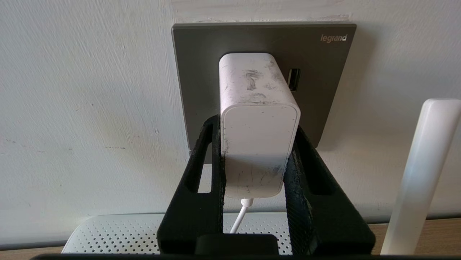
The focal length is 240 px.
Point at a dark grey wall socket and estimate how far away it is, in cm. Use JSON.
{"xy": [308, 47], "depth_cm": 11.6}
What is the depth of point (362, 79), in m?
0.14
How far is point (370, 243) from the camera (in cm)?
6.4
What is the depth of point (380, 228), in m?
0.21
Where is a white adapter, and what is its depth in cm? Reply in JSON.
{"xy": [260, 109], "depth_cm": 8.6}
